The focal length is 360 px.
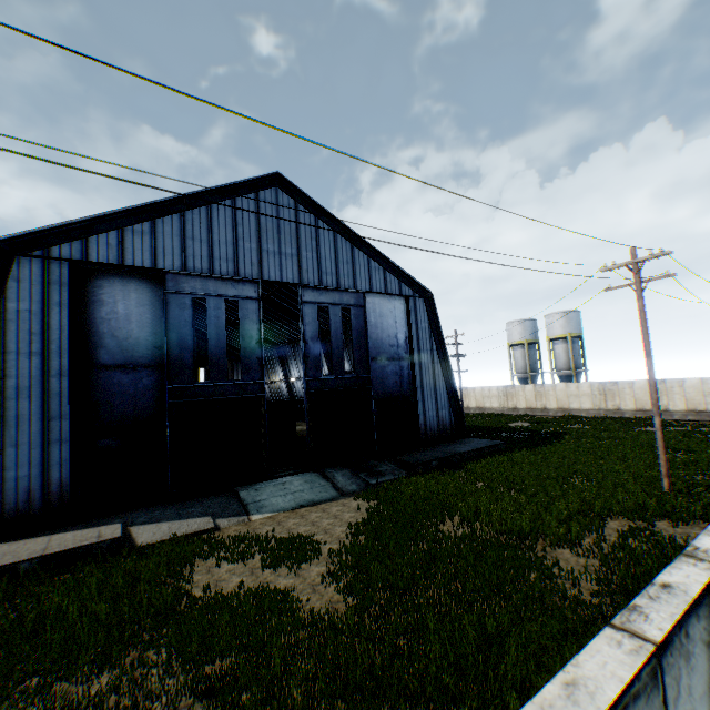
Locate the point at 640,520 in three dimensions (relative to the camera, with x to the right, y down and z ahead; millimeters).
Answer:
(9524, 5530, 11836)

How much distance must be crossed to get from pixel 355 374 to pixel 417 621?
15335 millimetres

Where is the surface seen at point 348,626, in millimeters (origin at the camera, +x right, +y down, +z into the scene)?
(-124, 5507, 7207)

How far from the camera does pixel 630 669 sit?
165 centimetres

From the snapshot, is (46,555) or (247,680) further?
(46,555)

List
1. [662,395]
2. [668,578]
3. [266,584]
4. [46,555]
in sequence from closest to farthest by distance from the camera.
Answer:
1. [668,578]
2. [266,584]
3. [46,555]
4. [662,395]

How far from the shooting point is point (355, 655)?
6207 millimetres

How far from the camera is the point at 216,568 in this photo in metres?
10.7

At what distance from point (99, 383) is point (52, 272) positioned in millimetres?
4867

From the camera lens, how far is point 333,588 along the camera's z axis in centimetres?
923

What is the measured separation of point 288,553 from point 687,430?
3107 centimetres

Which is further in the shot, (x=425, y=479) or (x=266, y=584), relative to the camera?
(x=425, y=479)

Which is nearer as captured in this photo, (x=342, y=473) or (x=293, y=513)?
(x=293, y=513)

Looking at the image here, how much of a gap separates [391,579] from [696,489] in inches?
498

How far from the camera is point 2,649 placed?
778cm

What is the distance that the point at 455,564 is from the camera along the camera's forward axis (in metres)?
9.85

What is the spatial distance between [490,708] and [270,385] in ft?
181

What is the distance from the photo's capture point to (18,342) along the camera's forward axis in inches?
541

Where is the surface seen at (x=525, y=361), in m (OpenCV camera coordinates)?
(23.95, 0.86, 49.94)

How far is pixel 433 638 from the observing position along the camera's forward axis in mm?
6594

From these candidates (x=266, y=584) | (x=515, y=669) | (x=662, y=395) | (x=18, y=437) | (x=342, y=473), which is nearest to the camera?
(x=515, y=669)

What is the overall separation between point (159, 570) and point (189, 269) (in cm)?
1298

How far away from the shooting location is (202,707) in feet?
18.7
